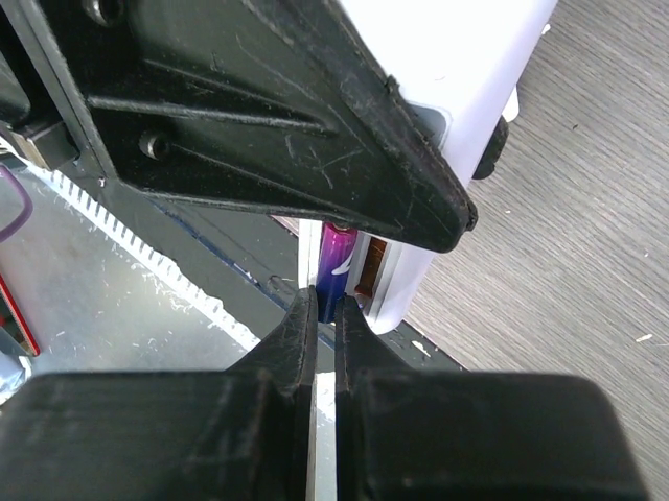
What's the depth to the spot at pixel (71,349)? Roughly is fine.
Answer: Roughly 48 cm.
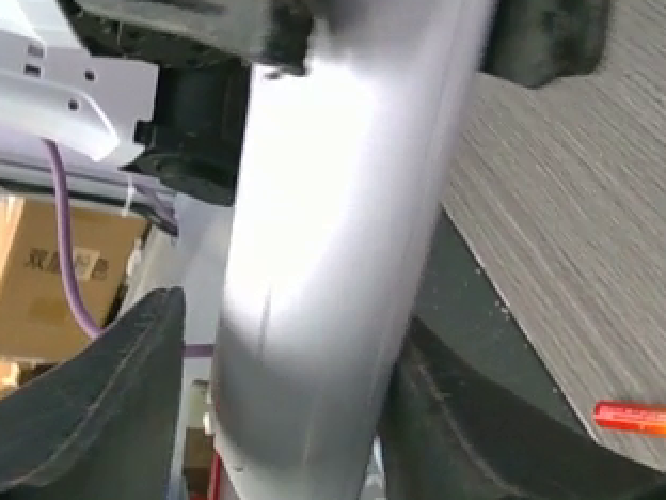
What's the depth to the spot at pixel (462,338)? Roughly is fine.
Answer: Roughly 42 cm.
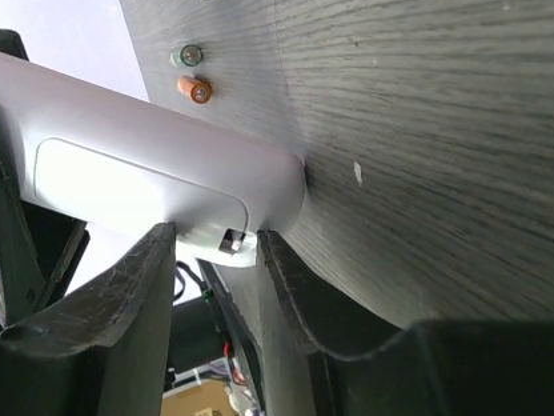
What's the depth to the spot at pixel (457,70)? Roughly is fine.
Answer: Roughly 7 cm.
